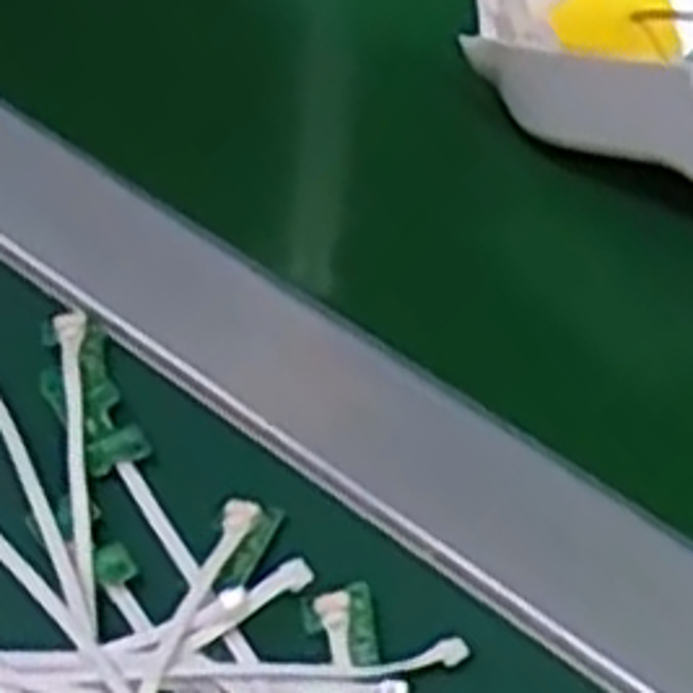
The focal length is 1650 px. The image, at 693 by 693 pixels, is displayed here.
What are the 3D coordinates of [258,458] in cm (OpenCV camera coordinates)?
(-2.3, 2.9, 42.3)

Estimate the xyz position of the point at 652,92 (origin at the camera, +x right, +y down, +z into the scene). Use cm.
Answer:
(8.4, -6.9, 45.3)

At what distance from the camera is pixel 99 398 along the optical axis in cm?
44.0

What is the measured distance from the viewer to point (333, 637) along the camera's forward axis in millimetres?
385

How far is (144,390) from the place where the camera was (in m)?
0.446

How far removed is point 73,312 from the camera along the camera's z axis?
1.498 ft

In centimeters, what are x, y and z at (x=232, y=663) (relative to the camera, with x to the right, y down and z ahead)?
(-2.6, 7.2, 37.5)

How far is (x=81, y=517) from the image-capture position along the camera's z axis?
1.342ft

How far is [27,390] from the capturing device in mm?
442

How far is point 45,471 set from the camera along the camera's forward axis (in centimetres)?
41.8

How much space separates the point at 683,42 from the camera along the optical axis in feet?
1.680

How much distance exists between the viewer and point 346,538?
405 millimetres
